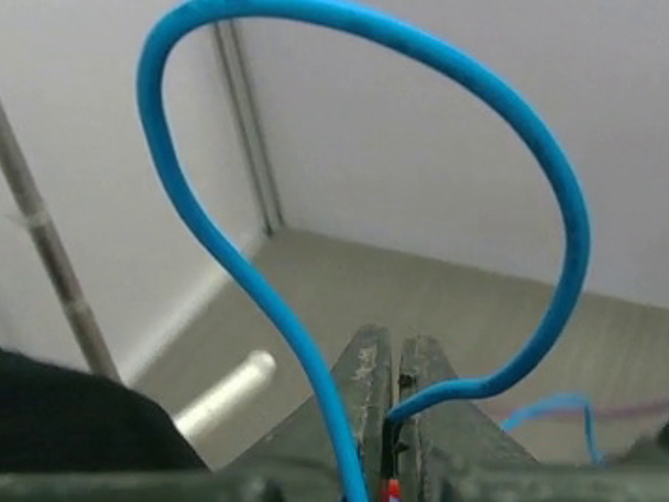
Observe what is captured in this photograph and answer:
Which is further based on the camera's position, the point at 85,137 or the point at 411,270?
the point at 411,270

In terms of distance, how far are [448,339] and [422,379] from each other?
35.33 inches

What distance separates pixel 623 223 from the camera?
3.183 ft

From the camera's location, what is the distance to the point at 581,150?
94.3 centimetres

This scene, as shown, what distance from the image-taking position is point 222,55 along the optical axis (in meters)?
1.11

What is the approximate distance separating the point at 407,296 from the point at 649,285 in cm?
31.1

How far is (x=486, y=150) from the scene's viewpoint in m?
1.01

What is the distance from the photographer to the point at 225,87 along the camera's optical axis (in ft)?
3.75

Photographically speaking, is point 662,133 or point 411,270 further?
point 411,270

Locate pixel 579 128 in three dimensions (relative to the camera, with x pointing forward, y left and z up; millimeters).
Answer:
(927, -289, 144)

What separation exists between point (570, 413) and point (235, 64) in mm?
634

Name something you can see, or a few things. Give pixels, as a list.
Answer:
- blue cable [358,14]

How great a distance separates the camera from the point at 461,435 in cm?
9.1

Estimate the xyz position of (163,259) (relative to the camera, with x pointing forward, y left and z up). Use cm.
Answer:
(108.8, 22.1, -1.1)

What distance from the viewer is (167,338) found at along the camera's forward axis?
3.605ft

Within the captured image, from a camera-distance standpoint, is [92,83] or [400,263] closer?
[92,83]

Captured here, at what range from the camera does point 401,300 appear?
107.6 centimetres

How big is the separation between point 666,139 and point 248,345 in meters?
0.57
